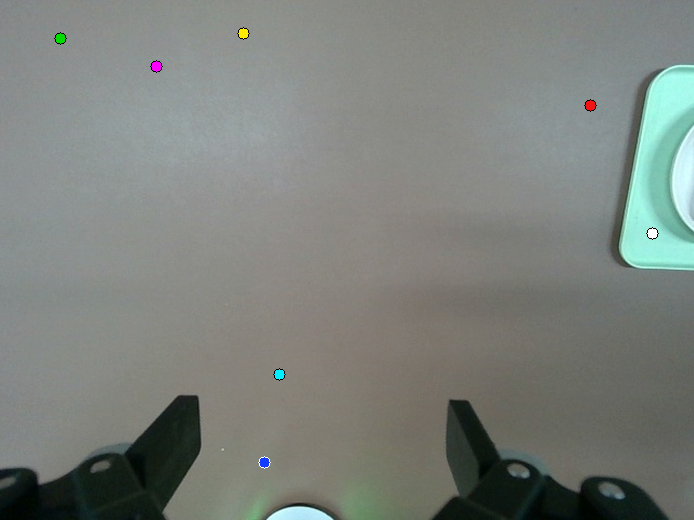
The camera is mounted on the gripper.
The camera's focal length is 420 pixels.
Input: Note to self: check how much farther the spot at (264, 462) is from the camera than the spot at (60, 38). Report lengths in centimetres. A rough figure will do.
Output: 12 centimetres.
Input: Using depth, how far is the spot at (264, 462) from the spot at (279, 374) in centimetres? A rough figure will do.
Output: 15 centimetres.
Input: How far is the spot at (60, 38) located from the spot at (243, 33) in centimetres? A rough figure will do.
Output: 24 centimetres.
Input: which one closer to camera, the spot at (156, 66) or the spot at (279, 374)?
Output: The spot at (156, 66).
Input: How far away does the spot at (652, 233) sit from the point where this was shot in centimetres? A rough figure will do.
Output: 58 centimetres.
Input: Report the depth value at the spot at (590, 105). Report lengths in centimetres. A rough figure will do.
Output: 55 centimetres.
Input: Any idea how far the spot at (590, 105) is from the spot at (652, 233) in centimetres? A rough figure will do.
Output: 20 centimetres.
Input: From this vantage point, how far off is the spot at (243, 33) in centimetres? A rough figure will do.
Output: 54 centimetres.
